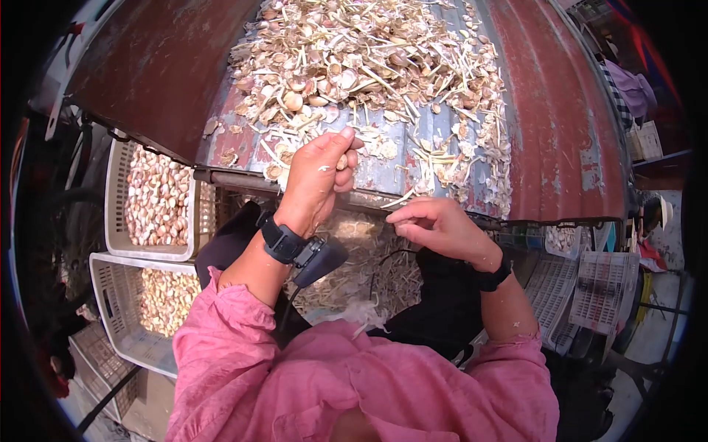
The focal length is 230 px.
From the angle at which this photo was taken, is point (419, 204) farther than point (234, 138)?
No

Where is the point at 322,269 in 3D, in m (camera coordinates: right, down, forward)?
(-0.036, 0.055, 0.251)

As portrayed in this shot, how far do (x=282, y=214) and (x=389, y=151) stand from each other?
199 millimetres

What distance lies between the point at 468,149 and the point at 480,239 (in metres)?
0.215

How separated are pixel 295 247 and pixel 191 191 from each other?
0.353m

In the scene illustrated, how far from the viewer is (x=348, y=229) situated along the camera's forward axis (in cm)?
57.6

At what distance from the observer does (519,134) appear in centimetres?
35.8

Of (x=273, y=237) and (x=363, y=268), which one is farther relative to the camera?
(x=363, y=268)

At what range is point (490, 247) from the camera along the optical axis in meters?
0.231

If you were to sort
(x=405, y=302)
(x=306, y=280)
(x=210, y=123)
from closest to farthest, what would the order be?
1. (x=306, y=280)
2. (x=210, y=123)
3. (x=405, y=302)

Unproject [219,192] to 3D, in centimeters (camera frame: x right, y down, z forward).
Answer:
(-39.2, -8.1, 57.3)

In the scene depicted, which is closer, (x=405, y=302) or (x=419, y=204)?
(x=419, y=204)

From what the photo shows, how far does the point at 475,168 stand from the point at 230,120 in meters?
0.436

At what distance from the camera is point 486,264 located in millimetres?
233

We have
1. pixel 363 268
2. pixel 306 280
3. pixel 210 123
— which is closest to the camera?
pixel 306 280

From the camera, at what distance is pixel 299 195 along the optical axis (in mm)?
216

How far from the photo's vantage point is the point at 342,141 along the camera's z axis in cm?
22.6

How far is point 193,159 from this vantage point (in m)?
0.279

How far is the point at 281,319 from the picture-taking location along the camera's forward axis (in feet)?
0.958

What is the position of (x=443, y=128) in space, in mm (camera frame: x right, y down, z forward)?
(164, -169, 368)

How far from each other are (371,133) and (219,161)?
24.2 cm

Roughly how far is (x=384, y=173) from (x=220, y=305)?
28.8 centimetres

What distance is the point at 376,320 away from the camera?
0.368 metres
